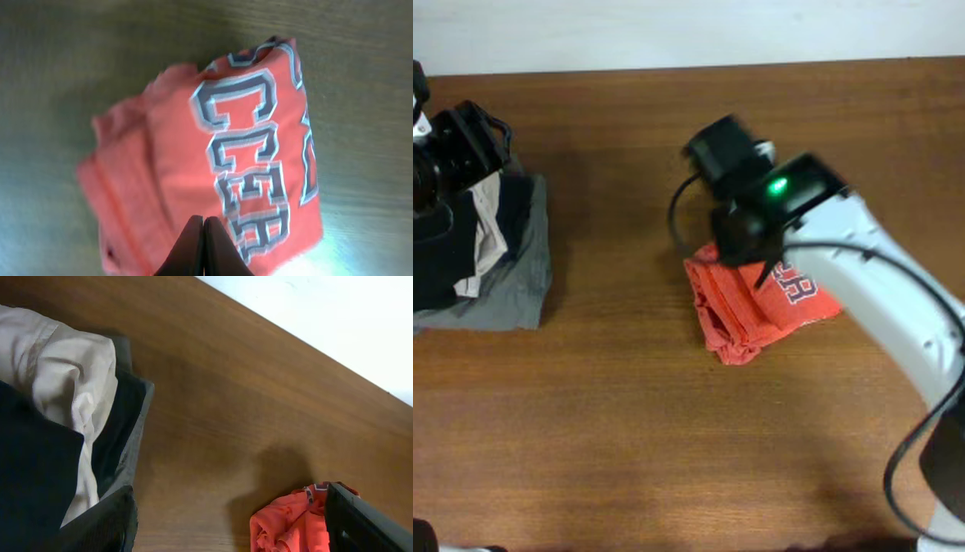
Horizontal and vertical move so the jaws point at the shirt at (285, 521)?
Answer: The in-plane displacement between the gripper axis and the shirt at (285, 521) amounts to 0.079 m right and 0.261 m down.
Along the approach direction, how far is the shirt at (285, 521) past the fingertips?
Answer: In the pointing direction, the distance still to close between the jaws and the shirt at (285, 521) is 0.211 m.
